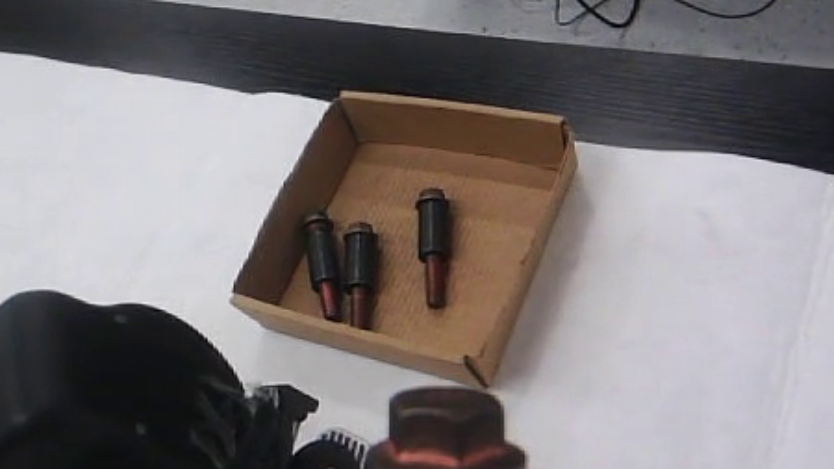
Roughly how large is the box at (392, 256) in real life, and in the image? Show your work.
Physical size ≈ 15.9 cm
Endpoints: (355, 352), (453, 104)
Apparent size = √((453 - 355)² + (352 - 104)²) = 267 px
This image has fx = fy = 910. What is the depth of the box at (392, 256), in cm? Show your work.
Depth = focal length · physical size / apparent size = 910 · 15.9 / 267 = 54.2 cm
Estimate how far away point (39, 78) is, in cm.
73.7
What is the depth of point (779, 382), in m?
0.441
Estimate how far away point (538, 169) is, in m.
0.543
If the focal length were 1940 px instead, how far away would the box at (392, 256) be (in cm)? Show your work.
Depth = focal length · physical size / apparent size = 1940 · 15.9 / 267 = 115.5 cm
